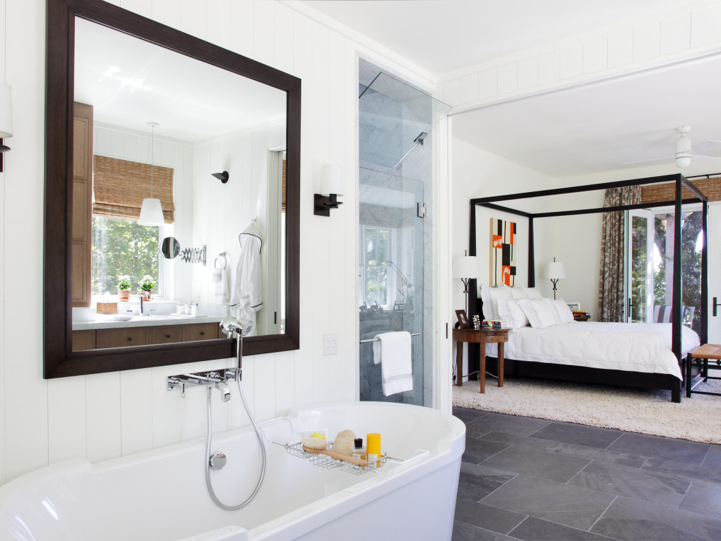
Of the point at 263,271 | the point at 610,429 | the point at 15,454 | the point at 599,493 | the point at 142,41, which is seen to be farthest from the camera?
the point at 610,429

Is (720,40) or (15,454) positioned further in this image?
(720,40)

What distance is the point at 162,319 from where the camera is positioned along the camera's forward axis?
79.3 inches

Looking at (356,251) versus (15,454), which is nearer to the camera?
(15,454)

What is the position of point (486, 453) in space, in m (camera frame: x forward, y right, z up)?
(3.50, 0.84, -1.23)

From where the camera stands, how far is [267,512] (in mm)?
2015

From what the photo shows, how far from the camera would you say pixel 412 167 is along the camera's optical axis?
342 centimetres

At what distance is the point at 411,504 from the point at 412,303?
1.75 metres

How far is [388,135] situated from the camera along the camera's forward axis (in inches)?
125

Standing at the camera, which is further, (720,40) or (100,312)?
(720,40)

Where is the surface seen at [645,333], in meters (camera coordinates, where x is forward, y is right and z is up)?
(5.10, 2.76, -0.61)

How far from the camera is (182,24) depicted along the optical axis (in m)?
2.07

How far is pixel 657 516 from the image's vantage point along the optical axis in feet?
8.42

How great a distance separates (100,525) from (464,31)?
2898 mm

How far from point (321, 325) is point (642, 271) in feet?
20.6

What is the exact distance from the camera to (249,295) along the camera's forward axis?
2336mm

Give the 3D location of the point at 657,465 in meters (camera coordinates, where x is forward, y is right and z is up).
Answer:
(3.29, 1.85, -1.21)

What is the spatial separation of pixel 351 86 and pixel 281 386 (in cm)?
169

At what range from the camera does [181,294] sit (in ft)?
6.85

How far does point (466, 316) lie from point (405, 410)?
340 cm

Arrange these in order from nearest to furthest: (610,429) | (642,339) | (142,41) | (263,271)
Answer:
(142,41), (263,271), (610,429), (642,339)

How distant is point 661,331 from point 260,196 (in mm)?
4536

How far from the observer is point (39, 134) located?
1652mm
